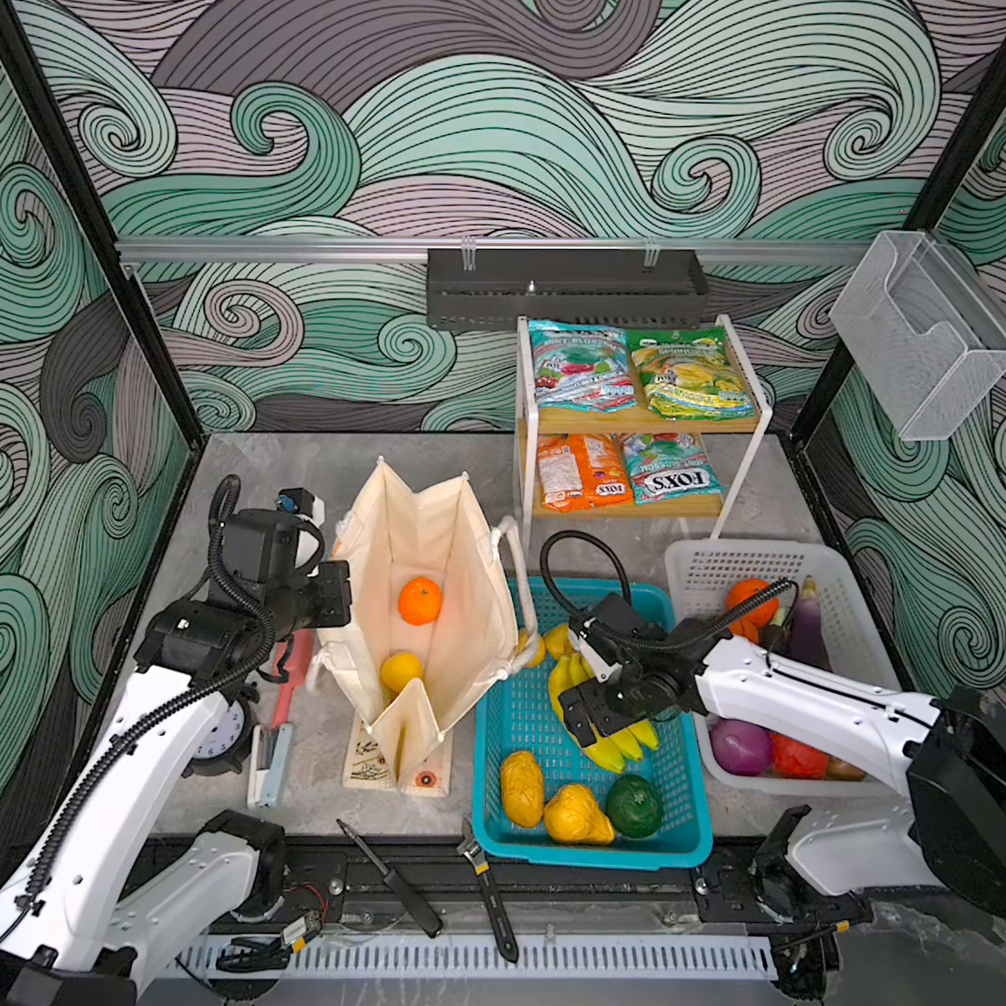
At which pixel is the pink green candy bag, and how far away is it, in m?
(587, 367), 0.796 m
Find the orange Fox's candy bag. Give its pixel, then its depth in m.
(578, 471), 0.935 m
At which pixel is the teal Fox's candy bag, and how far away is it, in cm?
(651, 456), 94.7 cm
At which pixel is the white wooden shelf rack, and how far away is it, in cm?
(610, 422), 78.9 cm
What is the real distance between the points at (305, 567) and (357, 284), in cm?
57.5
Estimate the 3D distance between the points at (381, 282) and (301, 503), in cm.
50.8
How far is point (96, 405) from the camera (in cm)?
96.3
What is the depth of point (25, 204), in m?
0.81
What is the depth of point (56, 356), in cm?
86.9
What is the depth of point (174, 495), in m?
1.20
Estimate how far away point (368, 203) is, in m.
0.93
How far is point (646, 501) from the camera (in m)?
0.92
